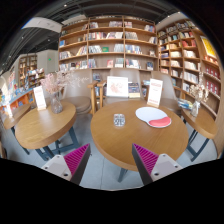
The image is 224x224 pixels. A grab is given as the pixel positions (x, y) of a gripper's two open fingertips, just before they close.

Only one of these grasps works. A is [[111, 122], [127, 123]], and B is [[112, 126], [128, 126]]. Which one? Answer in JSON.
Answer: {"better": "A", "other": "slips"}

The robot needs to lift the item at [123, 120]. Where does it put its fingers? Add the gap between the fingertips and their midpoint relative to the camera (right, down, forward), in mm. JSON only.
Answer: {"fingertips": [[112, 119], [126, 120]], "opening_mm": 78, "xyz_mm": [40, 47, 488]}

